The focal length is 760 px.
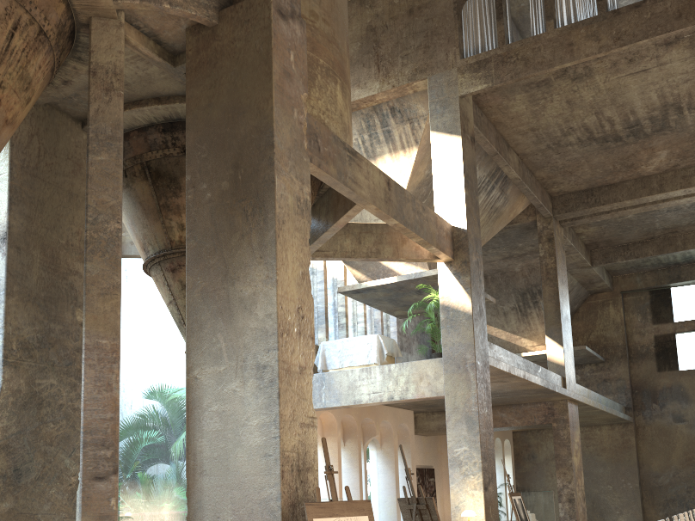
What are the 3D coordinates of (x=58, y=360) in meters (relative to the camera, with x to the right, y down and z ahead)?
(-3.44, 1.19, 8.93)

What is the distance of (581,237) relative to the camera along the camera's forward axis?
24120 millimetres

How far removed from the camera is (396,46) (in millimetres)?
15532

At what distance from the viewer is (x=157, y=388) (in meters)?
55.3

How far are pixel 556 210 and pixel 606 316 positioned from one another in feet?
30.3

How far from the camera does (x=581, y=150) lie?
1821cm

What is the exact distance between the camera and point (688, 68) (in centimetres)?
1499

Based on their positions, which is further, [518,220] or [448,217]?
[518,220]

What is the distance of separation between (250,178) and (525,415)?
14.3 meters

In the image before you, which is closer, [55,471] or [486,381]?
[55,471]

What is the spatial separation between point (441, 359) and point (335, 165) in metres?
4.98

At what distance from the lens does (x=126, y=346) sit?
5432cm

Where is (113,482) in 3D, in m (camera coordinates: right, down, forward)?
(-2.10, 1.99, 6.60)

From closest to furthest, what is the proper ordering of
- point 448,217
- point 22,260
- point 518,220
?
point 22,260, point 448,217, point 518,220

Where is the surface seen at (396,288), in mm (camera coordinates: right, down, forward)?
(1114, 635, 17108)

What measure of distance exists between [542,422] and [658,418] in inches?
380

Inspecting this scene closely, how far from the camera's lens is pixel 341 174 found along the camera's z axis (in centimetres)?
1041

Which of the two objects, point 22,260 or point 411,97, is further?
point 411,97

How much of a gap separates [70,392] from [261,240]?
359 cm

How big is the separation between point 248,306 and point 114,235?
1.46 m

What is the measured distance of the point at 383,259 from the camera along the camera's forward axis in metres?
13.5

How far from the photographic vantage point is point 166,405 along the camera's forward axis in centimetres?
5285

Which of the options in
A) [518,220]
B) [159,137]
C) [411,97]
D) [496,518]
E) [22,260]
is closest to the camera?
[22,260]
